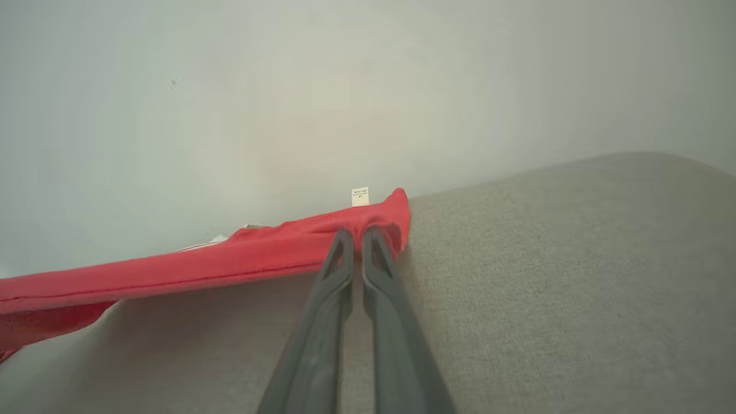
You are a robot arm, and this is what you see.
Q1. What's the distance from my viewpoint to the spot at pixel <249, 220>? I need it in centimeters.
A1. 59.9 centimeters

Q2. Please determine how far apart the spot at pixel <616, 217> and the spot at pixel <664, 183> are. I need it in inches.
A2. 3.3 inches

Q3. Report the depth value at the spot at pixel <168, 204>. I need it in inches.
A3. 23.6 inches

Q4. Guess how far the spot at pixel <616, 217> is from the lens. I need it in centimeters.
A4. 24.3 centimeters

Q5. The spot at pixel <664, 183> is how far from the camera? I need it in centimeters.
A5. 26.6 centimeters

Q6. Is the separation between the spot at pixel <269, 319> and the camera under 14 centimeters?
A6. No

